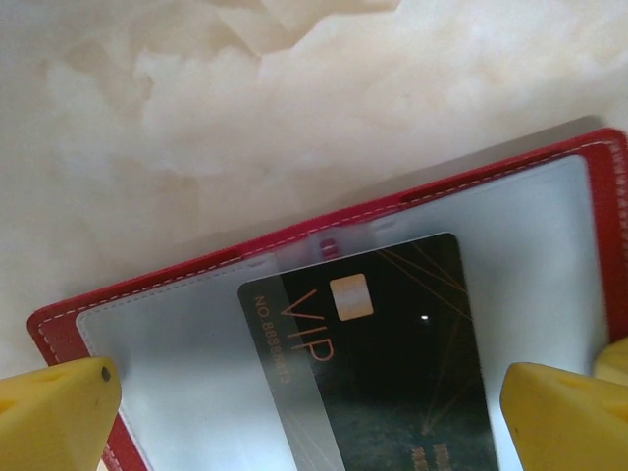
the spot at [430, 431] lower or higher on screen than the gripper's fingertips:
lower
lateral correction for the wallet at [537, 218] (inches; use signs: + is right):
2
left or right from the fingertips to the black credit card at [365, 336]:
right
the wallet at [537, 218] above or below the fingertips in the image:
above
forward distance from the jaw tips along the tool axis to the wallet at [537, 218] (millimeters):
22
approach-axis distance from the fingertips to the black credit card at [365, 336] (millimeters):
8
